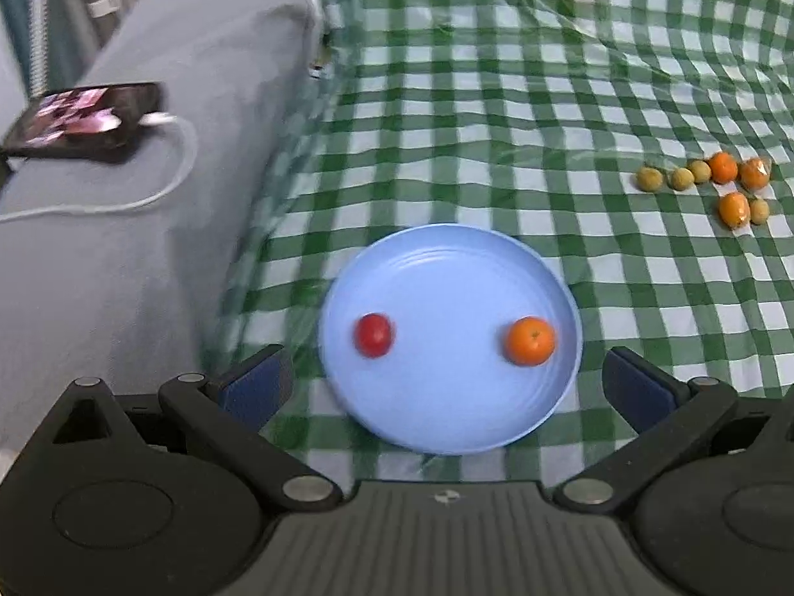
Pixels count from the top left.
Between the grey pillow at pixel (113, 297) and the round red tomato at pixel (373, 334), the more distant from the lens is the round red tomato.
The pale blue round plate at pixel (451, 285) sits 39.4 cm from the camera.
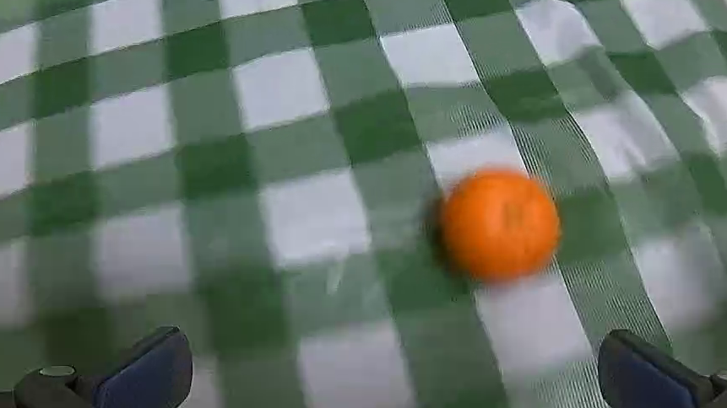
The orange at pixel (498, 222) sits 19.0 cm from the camera.
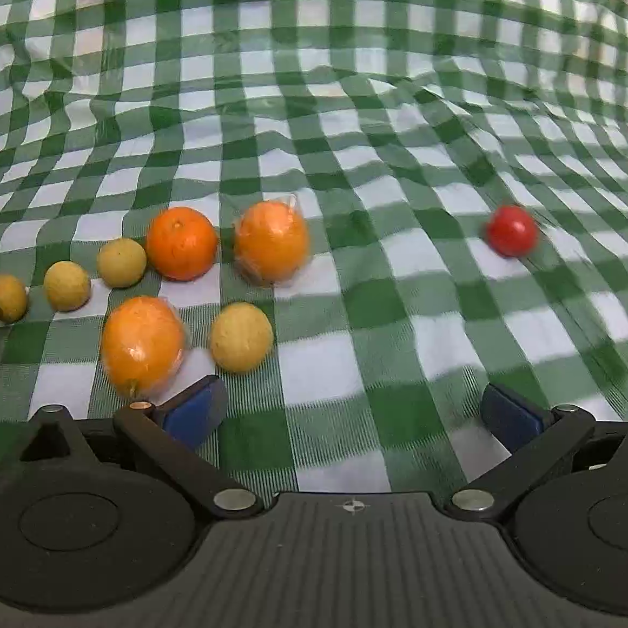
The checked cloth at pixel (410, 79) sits 38.6 cm from the camera.
